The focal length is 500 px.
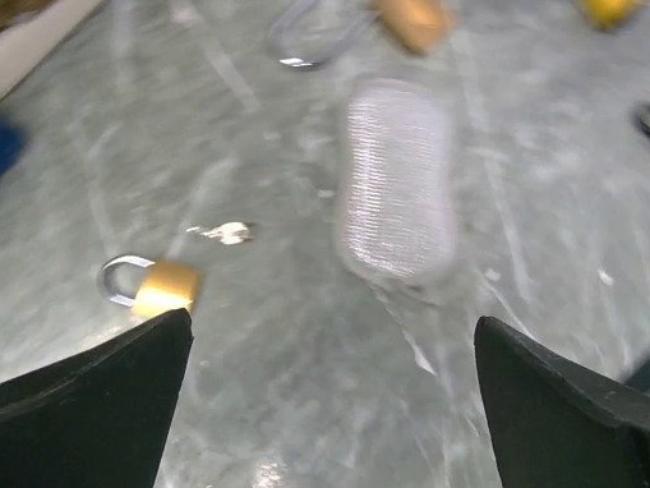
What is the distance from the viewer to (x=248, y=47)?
371 millimetres

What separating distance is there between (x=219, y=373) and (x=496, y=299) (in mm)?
211

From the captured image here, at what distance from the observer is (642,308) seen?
0.40 meters

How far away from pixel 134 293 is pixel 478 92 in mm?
303

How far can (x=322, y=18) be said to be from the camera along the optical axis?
1.275 feet

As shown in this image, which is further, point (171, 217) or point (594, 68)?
point (594, 68)

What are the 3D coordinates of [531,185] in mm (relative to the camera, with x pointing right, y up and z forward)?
(169, 47, 402)

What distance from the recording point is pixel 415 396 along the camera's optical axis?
349 mm

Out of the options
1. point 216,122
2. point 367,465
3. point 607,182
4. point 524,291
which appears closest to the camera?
point 367,465

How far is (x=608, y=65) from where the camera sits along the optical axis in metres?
0.44

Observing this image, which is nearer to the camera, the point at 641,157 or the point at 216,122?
the point at 216,122

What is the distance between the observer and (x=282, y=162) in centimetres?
36.0

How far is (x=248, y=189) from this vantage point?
0.35 metres

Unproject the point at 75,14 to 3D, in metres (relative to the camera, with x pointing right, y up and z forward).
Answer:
(-0.160, 0.148, 0.336)

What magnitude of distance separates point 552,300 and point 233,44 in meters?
0.31

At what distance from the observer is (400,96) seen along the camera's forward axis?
1.233 feet

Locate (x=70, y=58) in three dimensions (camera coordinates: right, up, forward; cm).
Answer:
(-16.7, 12.2, 34.3)

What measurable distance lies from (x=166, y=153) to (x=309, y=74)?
0.12 metres

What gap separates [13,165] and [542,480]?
1.125 feet

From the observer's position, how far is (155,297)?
31.2cm

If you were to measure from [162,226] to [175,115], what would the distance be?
0.08 meters

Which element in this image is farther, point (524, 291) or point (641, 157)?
point (641, 157)

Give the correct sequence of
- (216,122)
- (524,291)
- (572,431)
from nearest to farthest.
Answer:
(572,431) → (216,122) → (524,291)
